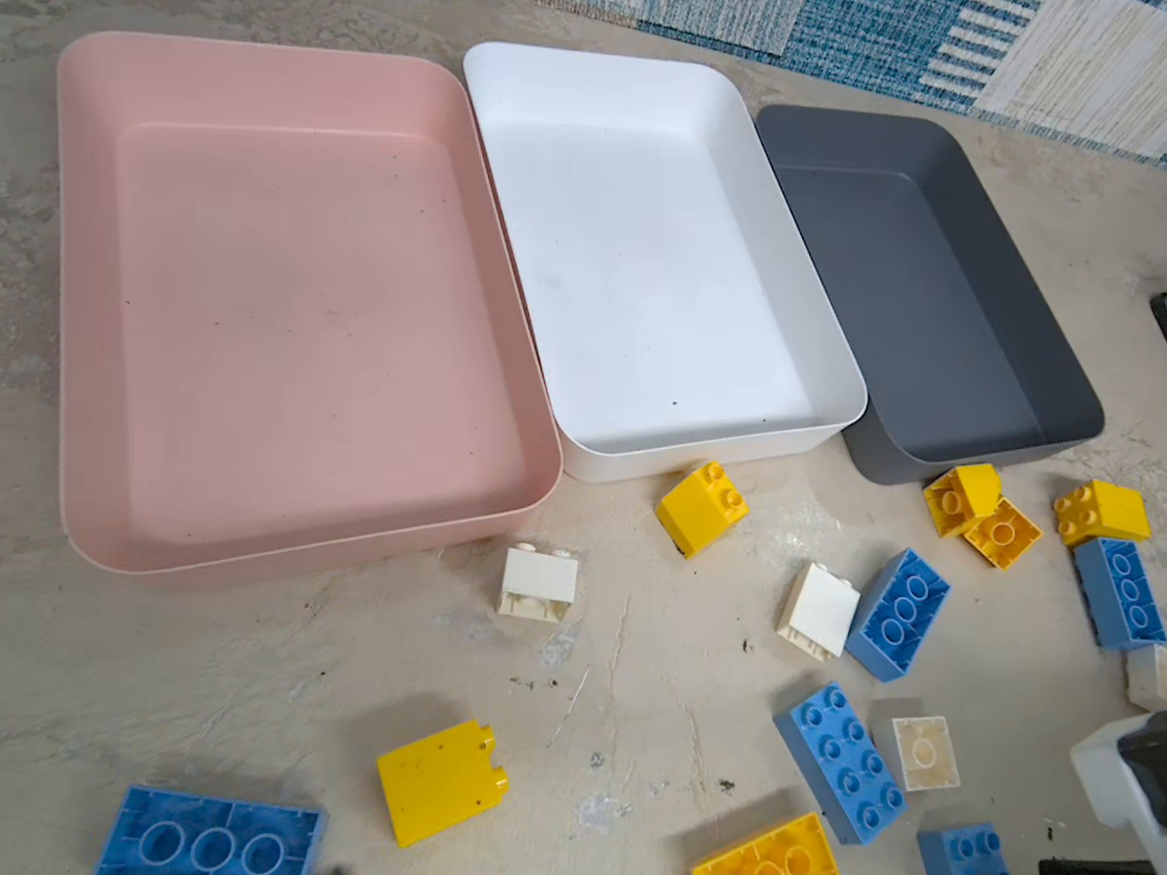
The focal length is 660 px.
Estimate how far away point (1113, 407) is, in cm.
51.4
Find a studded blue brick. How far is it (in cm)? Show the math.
Pixel: (825, 735)
Opposite edges: (809, 786), (874, 749)
Size in pixels = √((874 - 809)² + (786 - 749)²) = 75 px
True size ≈ 3.6 cm
Distance from the camera = focal length × true size / size in pixels = 660 × 3.6 / 75 = 31.7 cm
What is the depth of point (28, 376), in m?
0.29
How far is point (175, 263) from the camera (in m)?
0.33
